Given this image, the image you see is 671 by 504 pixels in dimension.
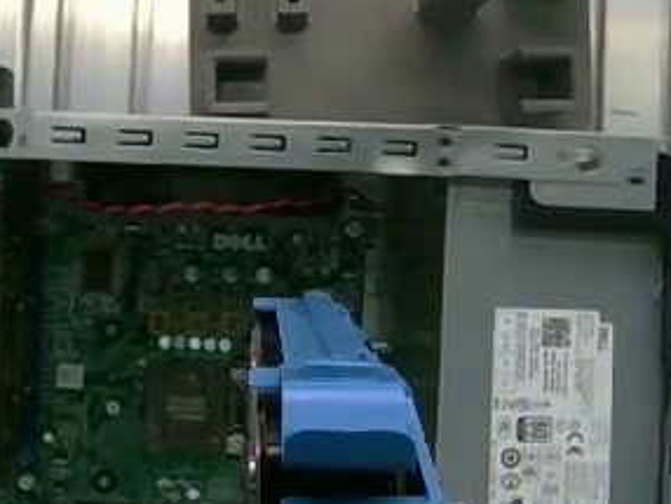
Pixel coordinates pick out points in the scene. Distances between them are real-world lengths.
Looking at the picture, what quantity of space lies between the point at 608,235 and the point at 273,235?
18.1cm

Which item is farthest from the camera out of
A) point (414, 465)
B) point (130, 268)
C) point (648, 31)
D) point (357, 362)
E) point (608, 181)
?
point (648, 31)

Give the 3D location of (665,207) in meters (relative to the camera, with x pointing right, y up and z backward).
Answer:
(0.113, 0.016, -0.327)

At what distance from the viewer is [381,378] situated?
13.7cm

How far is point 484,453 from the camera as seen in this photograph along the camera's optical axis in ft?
1.097

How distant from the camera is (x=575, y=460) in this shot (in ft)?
1.107

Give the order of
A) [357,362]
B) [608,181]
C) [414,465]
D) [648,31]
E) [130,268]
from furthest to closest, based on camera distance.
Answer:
[648,31]
[130,268]
[608,181]
[357,362]
[414,465]

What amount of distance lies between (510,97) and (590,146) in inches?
6.26

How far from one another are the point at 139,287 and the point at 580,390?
222mm

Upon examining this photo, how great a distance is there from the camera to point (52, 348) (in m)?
0.456

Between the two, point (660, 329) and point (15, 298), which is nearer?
point (660, 329)

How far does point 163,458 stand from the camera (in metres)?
0.463

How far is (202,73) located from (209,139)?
173 mm

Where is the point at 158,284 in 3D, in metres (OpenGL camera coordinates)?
(-0.088, -0.016, -0.460)

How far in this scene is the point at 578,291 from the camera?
0.335 meters

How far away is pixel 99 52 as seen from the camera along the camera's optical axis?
1.545ft

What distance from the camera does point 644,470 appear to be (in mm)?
339

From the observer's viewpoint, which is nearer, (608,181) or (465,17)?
(608,181)

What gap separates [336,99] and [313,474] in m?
0.370

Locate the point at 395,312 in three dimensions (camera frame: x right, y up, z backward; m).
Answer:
(0.026, -0.027, -0.426)

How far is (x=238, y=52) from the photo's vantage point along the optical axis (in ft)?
1.417

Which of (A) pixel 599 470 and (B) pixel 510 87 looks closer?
(A) pixel 599 470

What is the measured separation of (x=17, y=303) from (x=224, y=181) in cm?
14.4
